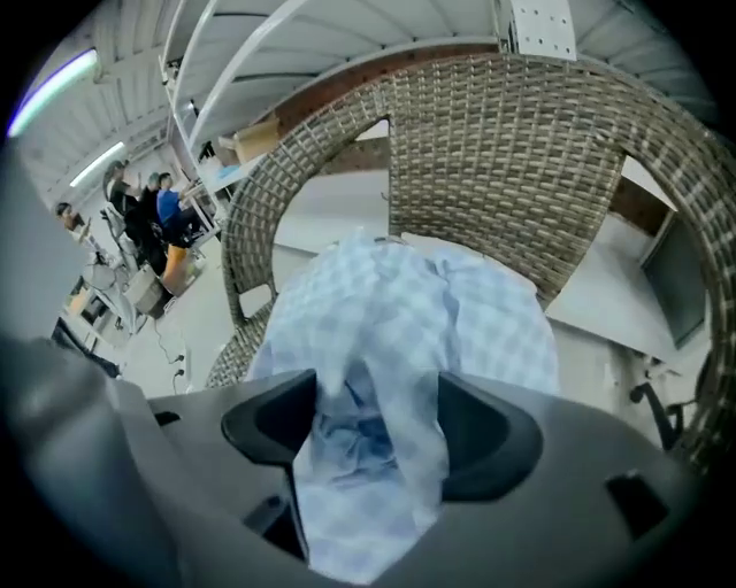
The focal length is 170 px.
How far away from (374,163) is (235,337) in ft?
3.97

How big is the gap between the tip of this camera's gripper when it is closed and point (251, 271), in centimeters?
23.8

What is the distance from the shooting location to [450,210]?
0.21 meters

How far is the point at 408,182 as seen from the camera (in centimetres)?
21.9

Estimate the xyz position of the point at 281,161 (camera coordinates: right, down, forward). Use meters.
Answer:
(-0.141, -0.195, 0.208)

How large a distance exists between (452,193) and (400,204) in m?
0.08

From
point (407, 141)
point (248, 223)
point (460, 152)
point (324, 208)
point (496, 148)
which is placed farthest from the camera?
point (324, 208)

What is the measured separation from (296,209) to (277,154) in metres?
1.20

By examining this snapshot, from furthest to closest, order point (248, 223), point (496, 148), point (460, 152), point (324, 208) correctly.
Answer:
point (324, 208), point (248, 223), point (460, 152), point (496, 148)

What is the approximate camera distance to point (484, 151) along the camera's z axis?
145 mm

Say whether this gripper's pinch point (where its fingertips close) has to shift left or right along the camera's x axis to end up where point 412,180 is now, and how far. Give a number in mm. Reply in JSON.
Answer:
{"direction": "right", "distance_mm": 59}

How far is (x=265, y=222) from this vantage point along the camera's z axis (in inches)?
9.11

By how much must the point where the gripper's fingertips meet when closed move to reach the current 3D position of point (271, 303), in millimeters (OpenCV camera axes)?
(-162, -31, 155)

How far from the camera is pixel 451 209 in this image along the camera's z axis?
8.16 inches

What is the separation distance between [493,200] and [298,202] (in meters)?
1.55

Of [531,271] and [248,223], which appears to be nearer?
[531,271]

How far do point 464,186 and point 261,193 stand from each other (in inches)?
11.10

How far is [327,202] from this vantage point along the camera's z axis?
117.0cm

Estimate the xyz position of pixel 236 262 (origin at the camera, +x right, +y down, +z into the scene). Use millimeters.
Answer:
(-204, -41, 215)

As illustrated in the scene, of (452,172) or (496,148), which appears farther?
(452,172)

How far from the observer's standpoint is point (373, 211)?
0.92 m

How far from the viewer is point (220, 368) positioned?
18.9 centimetres

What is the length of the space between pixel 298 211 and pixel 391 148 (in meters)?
1.19

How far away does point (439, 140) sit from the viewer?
0.556 ft

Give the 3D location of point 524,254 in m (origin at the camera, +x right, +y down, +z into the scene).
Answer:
(0.173, -0.042, 0.161)

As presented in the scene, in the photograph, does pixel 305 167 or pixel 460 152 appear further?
pixel 305 167
